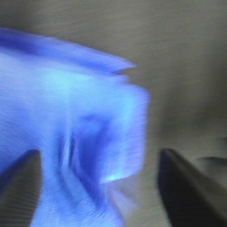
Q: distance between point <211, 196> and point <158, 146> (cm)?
Roughly 19.8 centimetres.

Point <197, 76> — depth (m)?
Roughly 0.309 metres.

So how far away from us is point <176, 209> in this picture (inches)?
Roughly 4.0 inches.

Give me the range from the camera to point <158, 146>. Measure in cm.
Roughly 27.7 centimetres.

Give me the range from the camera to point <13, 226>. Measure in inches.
Roughly 3.3 inches.

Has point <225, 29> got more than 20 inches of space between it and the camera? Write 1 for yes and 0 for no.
0

